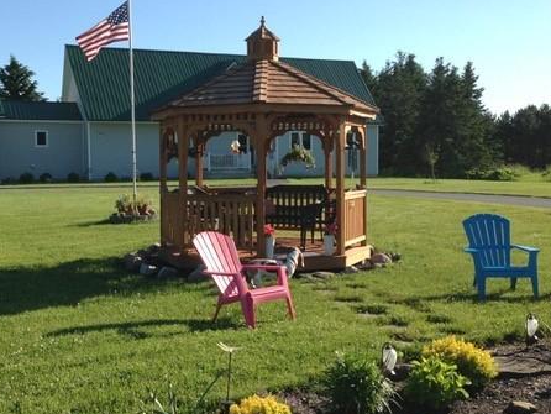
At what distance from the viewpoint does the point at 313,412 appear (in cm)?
468

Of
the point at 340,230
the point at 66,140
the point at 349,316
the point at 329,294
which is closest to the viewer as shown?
the point at 349,316

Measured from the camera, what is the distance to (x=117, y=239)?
549 inches

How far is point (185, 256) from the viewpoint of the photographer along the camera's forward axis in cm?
1032

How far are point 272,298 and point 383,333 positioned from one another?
1.16 meters

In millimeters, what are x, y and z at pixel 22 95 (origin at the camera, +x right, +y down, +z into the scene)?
(-20394, -8976, 56390)

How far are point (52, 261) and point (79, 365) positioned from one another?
5.98 meters

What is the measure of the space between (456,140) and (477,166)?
8.88 feet

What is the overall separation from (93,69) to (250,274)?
105ft

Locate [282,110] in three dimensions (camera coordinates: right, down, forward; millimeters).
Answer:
(94, -1344, 9834)

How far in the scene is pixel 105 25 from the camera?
722 inches

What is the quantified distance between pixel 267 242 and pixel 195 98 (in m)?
2.36

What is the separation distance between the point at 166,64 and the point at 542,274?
1336 inches

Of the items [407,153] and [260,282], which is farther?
[407,153]

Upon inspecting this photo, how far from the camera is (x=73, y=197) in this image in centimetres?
2497

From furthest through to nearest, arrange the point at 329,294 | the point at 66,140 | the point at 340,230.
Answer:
the point at 66,140, the point at 340,230, the point at 329,294

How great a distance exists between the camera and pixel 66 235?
14436 millimetres

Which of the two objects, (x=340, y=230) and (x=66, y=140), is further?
(x=66, y=140)

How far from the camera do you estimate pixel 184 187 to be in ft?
34.4

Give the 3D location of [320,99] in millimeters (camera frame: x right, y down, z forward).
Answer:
(652, -1556, 10220)

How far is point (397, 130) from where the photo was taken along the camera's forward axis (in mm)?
56327

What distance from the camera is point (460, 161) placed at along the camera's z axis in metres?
51.4

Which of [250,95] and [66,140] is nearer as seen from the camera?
[250,95]
